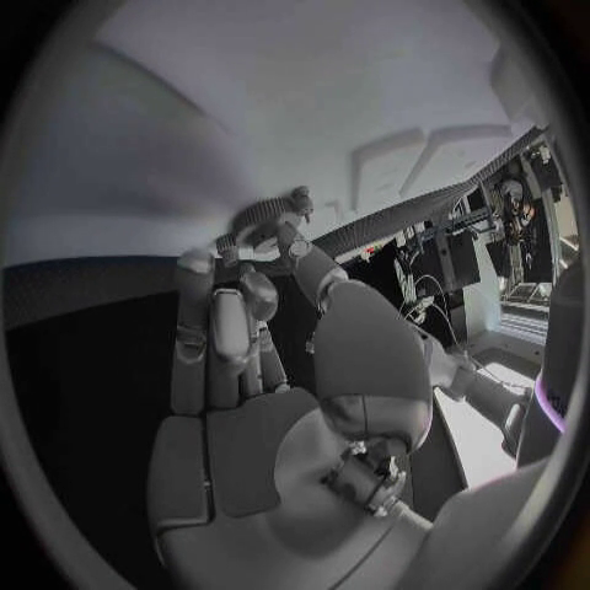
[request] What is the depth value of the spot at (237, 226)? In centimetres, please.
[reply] 12.9 cm or so.
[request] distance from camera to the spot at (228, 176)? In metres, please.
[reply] The spot at (228, 176) sits about 0.079 m away.
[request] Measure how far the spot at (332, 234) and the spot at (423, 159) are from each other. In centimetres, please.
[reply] About 20.6 cm apart.
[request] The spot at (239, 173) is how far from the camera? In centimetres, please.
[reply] 8.1 cm or so.
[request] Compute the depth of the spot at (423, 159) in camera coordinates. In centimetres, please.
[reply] Looks like 9.5 cm.
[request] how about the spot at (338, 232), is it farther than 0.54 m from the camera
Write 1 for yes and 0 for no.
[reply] 0
